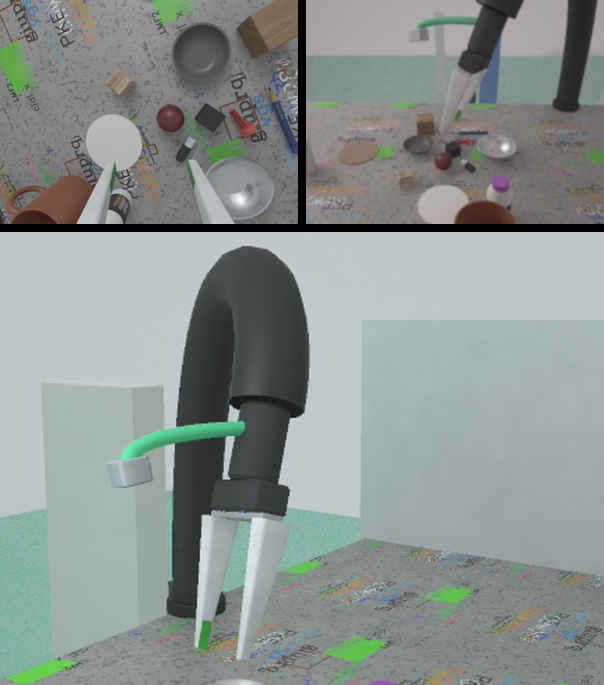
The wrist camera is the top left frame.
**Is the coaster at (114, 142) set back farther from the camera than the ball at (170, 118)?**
Yes

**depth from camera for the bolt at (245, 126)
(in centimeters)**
Approximately 26.2 cm.

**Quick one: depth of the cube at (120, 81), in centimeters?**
The camera is 26.8 cm from the cube at (120, 81).

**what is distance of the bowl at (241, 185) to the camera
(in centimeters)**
Its depth is about 28.7 cm.

